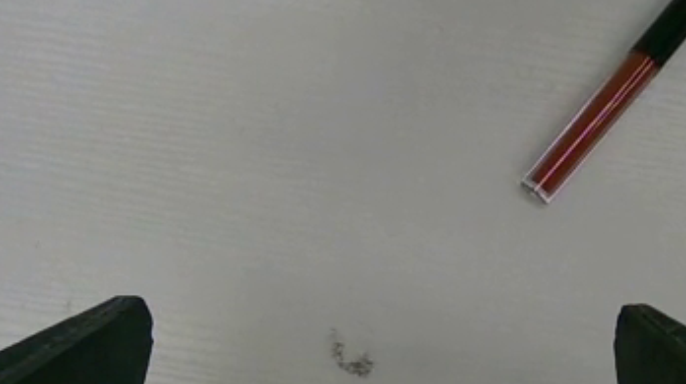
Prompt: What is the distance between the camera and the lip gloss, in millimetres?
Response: 283mm

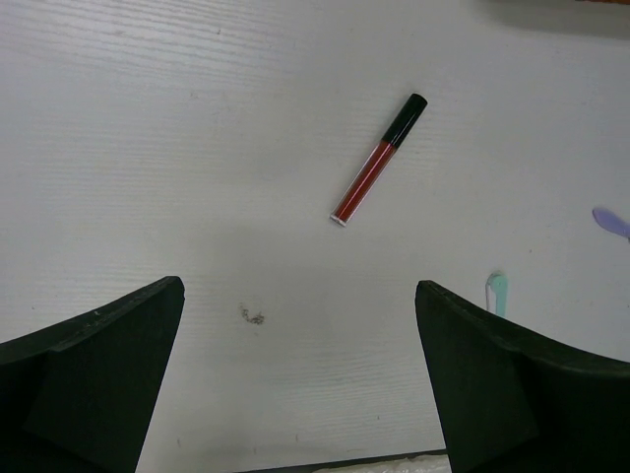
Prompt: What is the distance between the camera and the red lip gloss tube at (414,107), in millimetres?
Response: 261mm

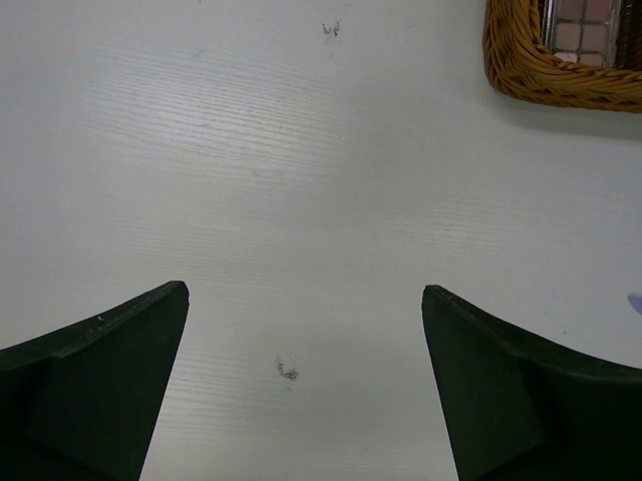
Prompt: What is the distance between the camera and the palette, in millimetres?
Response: 291mm

